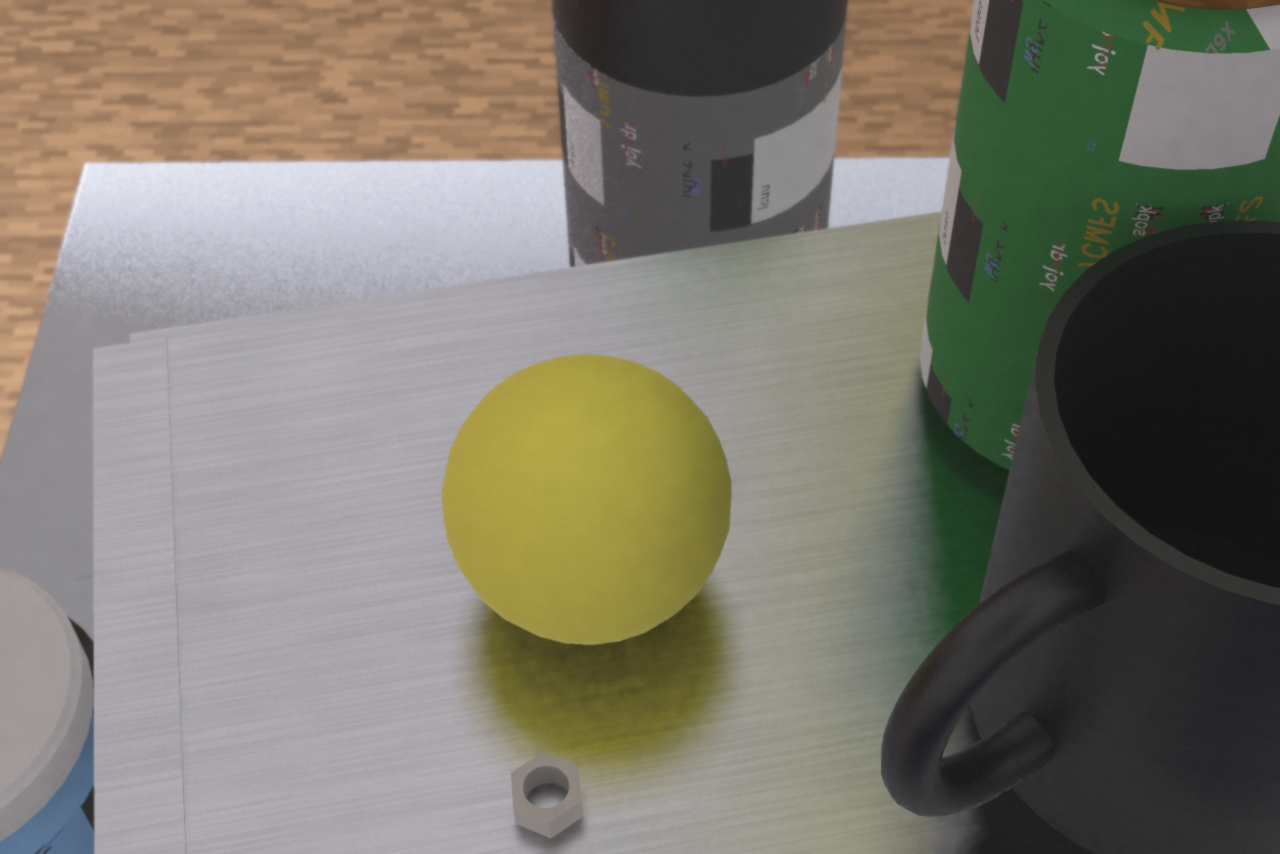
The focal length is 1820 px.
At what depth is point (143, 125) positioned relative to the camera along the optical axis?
1741 millimetres

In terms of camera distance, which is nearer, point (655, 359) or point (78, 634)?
point (655, 359)

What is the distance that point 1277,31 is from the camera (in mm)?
294

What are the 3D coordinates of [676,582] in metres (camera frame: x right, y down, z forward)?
(0.007, 0.029, 0.341)

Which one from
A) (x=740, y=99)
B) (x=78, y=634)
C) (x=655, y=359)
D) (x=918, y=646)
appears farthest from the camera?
(x=740, y=99)

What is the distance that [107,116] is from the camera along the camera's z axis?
175.0 centimetres

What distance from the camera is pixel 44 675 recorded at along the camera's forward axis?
16.55 inches

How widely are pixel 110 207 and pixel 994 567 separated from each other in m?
0.482

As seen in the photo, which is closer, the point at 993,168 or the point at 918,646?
the point at 993,168

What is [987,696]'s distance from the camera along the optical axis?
1.133 feet

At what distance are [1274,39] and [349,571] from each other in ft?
0.681

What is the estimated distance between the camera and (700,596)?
37.7 cm

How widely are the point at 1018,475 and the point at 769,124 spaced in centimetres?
24.3

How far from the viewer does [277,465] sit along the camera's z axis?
400 mm

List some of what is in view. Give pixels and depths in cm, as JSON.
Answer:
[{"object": "ball", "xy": [586, 499], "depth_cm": 32.9}]

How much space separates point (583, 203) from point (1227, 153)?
291 mm

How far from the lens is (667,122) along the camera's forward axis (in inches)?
20.65

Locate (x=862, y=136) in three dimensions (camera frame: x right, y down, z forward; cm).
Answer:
(20.9, -27.3, 171.3)
